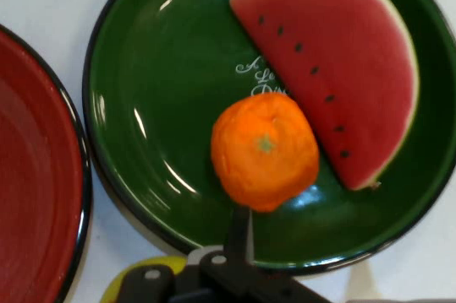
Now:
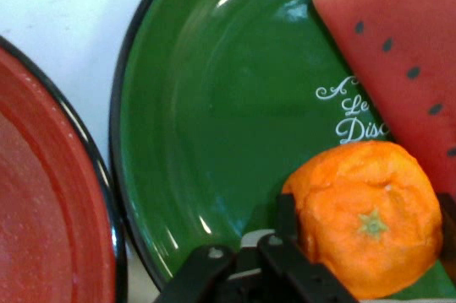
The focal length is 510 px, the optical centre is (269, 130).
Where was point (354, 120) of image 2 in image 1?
[265, 85]
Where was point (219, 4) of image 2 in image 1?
[161, 8]
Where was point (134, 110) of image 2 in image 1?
[100, 79]
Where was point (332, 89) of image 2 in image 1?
[248, 65]
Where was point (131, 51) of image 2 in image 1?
[97, 39]
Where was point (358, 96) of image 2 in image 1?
[267, 69]
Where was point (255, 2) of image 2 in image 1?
[188, 7]
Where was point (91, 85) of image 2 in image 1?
[70, 69]
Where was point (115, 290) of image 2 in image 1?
[88, 196]
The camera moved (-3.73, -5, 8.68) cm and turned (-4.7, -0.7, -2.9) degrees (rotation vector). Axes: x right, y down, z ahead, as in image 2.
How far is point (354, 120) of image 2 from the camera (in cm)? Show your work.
Match in image 1: (265, 85)
Lens distortion: small
Without the rotation = (265, 85) rotated by (4.7, 0.7, 2.9) degrees = (275, 42)
Shift in x = 275 - 354 = -79 px
Pixels from centre = 275 - 269 = 6 px
Depth = (focal length * move right - pixels from centre * move ahead) / shift = (510 * (-3.73) - 6 * 8.68) / (-79) = (-1902.3 - 52.08) / (-79) = -1954.38 / (-79) = 24.7 cm
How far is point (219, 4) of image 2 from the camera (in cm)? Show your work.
Match in image 1: (161, 8)
Lens distortion: small
Without the rotation = (161, 8) rotated by (4.7, 0.7, 2.9) degrees = (173, -42)
Shift in x = 173 - 219 = -46 px
Pixels from centre = 173 - 269 = -96 px
Depth = (focal length * move right - pixels from centre * move ahead) / shift = (510 * (-3.73) - (-96) * 8.68) / (-46) = (-1902.3 - (-833.28)) / (-46) = -1069.02 / (-46) = 23.2 cm
